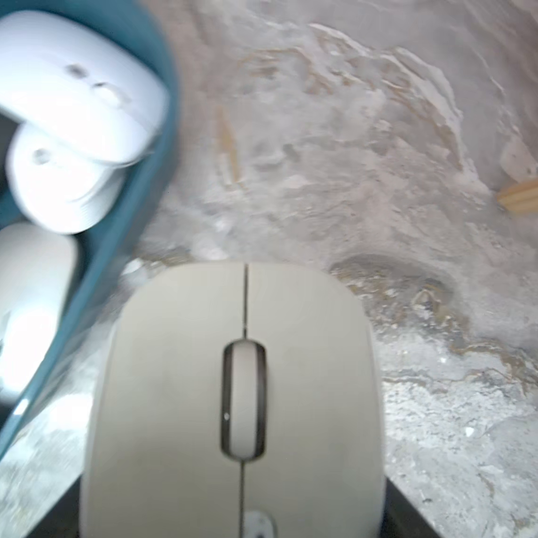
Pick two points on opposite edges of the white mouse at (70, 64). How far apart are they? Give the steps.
Physical span ≈ 5.6 cm
Edges: (39, 128), (89, 29)
Span in the image = sqrt((89 - 39)^2 + (128 - 29)^2) = 111 px
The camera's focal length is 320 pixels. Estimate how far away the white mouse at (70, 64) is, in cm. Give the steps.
Distance from the camera = focal length * physical span / span in the image = 320 * 5.6 / 111 = 16.1 cm
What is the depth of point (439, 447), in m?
0.206
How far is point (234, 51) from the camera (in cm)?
20.6
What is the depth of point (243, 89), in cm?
20.6
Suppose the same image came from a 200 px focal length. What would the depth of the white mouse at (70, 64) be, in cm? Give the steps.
Distance from the camera = focal length * physical span / span in the image = 200 * 5.6 / 111 = 10.1 cm
